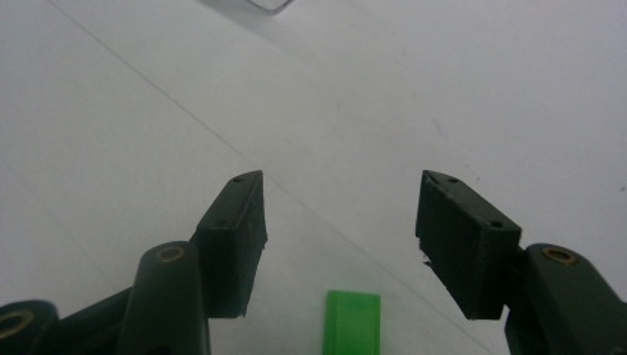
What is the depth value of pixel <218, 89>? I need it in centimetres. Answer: I'd estimate 20.4 cm.
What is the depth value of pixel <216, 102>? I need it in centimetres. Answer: I'd estimate 20.1 cm.
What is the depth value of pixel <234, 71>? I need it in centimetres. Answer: I'd estimate 20.9 cm.
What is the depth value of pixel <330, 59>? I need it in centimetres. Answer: I'd estimate 21.0 cm.
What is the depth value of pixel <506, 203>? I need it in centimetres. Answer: I'd estimate 17.0 cm.
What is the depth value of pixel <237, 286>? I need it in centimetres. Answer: I'd estimate 7.3 cm.
